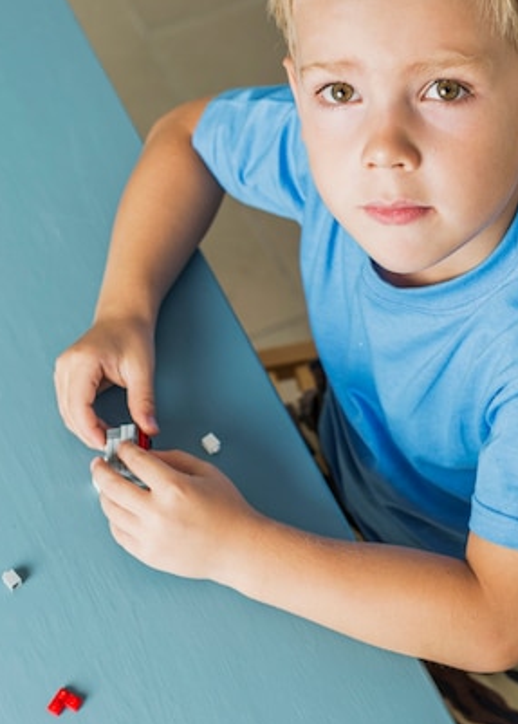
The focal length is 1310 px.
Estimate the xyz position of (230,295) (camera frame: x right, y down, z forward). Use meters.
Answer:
(-0.05, -0.11, 2.08)

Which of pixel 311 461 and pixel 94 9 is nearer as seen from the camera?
pixel 311 461

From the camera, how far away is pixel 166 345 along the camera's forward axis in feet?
3.43

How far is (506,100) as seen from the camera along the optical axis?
88 centimetres

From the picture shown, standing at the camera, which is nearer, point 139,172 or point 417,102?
point 417,102

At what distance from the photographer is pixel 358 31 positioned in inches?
33.9

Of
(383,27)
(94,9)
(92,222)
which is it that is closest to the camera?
(383,27)

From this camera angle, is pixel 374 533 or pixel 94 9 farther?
pixel 94 9

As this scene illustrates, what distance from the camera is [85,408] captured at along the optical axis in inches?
37.9

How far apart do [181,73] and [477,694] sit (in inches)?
56.4

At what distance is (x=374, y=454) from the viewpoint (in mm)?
1195

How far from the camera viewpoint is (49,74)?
1148mm

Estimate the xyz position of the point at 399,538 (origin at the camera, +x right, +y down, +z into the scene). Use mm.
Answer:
(130, 163, 1211)

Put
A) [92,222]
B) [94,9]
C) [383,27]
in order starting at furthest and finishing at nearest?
[94,9] → [92,222] → [383,27]

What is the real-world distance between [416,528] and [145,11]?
1464 mm

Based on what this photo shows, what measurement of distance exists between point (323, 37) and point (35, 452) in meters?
0.36

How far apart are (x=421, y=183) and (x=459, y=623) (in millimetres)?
305

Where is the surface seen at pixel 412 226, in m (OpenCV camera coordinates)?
(0.11, -0.09, 0.91)

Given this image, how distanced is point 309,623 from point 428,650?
84mm

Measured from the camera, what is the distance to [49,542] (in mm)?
930

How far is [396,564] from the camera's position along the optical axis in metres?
0.93

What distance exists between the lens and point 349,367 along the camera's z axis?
1.15m

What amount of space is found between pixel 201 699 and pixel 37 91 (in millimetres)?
553
